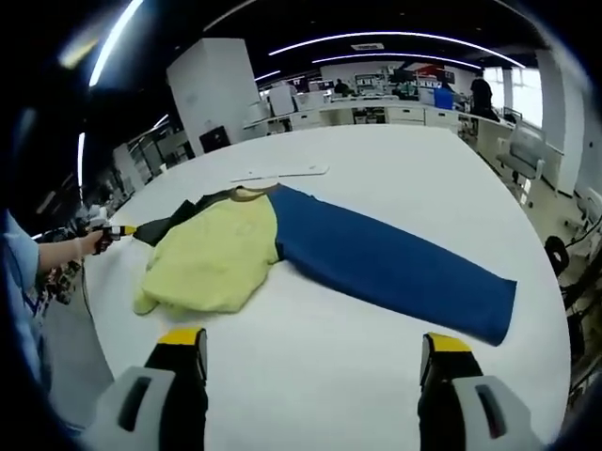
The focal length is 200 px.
[request] I need to know: is the long blue sleeve at (395, 263) over 35 cm from the camera?
a) No b) Yes
[reply] a)
[request] Looking at this photo, what's the depth of the surface at (380, 84)?
a) 415 cm b) 215 cm
[reply] a)
[request] what depth is the black sleeve at (165, 225) at
a) 20 cm b) 43 cm
[reply] b)
[request] For this photo, is the surface at (193, 341) or the surface at (276, 169) closer to the camera?
a) the surface at (193, 341) b) the surface at (276, 169)
[reply] a)
[request] I want to know how far the surface at (276, 169) is from the long blue sleeve at (395, 263).
a) 75 cm b) 130 cm c) 44 cm
[reply] c)
[request] The white table at (310, 376) or the thin pale strip at (280, 173): which one is nearer the camera?
a) the white table b) the thin pale strip
[reply] a)
[request] i need the depth for the surface at (201, 125)
a) 76 cm b) 44 cm c) 232 cm d) 133 cm
[reply] c)
[request] What's the z-distance of the surface at (213, 240) from the camera?
a) 32 cm b) 5 cm c) 17 cm d) 10 cm
[reply] a)
